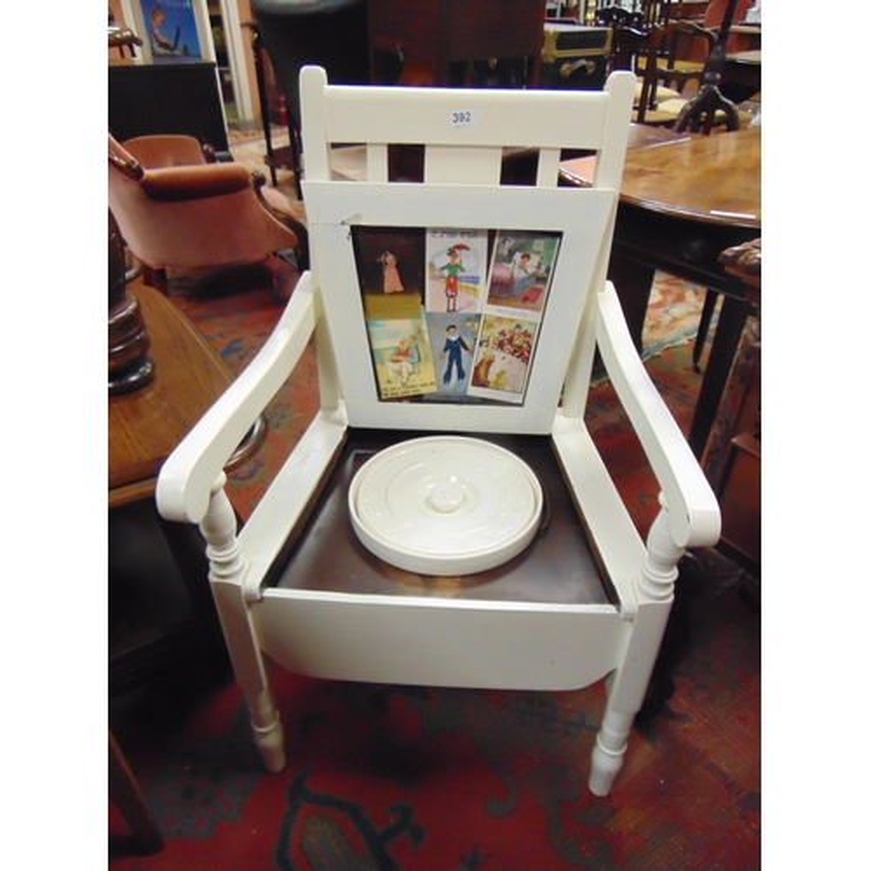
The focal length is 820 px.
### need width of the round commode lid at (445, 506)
27.0 cm.

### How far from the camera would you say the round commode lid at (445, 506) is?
115.6 cm.

